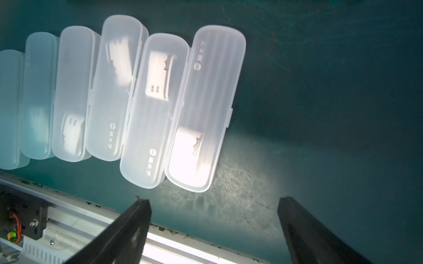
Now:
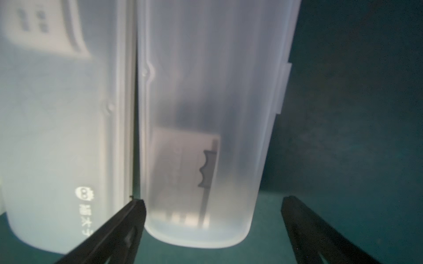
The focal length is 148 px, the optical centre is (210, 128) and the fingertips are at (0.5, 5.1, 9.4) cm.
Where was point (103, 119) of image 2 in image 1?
[167, 122]
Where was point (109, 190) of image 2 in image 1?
[162, 151]
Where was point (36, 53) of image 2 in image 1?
[152, 98]
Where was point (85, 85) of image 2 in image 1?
[164, 110]
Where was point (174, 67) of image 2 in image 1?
[191, 103]
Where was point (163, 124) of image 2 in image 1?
[183, 125]
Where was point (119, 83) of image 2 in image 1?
[175, 109]
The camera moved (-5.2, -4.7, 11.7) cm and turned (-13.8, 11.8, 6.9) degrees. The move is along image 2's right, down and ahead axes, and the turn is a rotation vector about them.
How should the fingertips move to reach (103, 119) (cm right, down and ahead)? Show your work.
In image 1: (167, 122)
Lens distortion: small
Without the rotation = (167, 122) rotated by (13.8, -11.8, -6.9) degrees = (126, 91)
Disparity in y = 91 - 119 = -28 px
Pixels from centre = 91 - 128 = -37 px
Depth = (focal length * move down - pixels from centre * move ahead) / disparity = (148 * (-4.7) - (-37) * 11.7) / (-28) = (-695.6 - (-432.9)) / (-28) = -262.7 / (-28) = 9.4 cm
Right of the camera = (x - centre x) * depth / focal length = (103 - 210) * 9.4 / 148 = -6.8 cm
Down from the camera = (y - centre y) * depth / focal length = (119 - 128) * 9.4 / 148 = -0.6 cm
From the fingertips = (right, down, depth) - fingertips = (-6.8, -0.6, 9.4) - (0.5, 5.1, 9.4) = (-7.3, -5.7, 0.0) cm
Would closing now pinch that exact spot? no
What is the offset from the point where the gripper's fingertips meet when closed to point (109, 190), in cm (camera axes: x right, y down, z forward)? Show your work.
In image 1: (162, 151)
Lens distortion: small
Without the rotation = (162, 151) rotated by (13.8, -11.8, -6.9) degrees = (128, 124)
Disparity in y = 124 - 190 = -66 px
Pixels from centre = 124 - 128 = -4 px
Depth = (focal length * move down - pixels from centre * move ahead) / disparity = (148 * (-4.7) - (-4) * 11.7) / (-66) = (-695.6 - (-46.8)) / (-66) = -648.8 / (-66) = 9.8 cm
Right of the camera ~ -6.7 cm
Down from the camera ~ 3.9 cm
From the fingertips = (right, down, depth) - fingertips = (-6.7, 3.9, 9.8) - (0.5, 5.1, 9.4) = (-7.2, -1.2, 0.4) cm
Would closing now pinch that exact spot? no
